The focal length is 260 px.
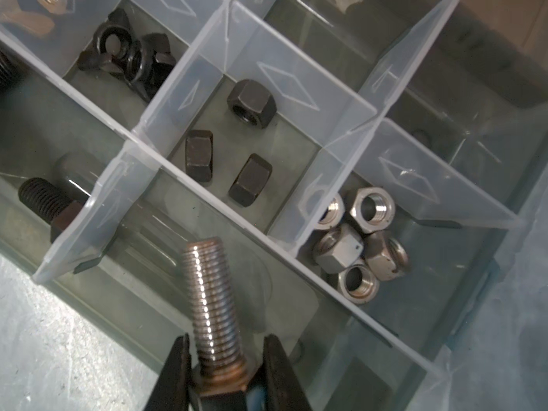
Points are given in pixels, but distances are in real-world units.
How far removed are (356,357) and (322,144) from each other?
11.1 centimetres

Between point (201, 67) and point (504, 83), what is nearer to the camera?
point (201, 67)

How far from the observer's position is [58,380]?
0.130 m

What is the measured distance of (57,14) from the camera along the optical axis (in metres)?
0.106

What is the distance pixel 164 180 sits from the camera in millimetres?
142

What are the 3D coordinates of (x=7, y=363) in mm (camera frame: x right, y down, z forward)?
(-149, 84, 124)

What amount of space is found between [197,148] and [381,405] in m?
0.136

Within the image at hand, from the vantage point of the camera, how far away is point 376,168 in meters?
0.149

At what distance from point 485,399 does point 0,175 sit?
0.314 meters

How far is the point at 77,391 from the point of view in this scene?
0.132m

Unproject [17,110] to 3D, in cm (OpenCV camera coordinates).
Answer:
(-14.7, -5.1, 12.5)

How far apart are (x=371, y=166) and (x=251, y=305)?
98mm

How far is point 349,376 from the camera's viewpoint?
148 mm

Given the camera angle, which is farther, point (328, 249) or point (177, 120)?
point (328, 249)

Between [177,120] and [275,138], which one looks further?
[275,138]

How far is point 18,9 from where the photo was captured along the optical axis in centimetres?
8.9

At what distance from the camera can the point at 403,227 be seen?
17.5cm

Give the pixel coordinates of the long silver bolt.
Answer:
(212,297)
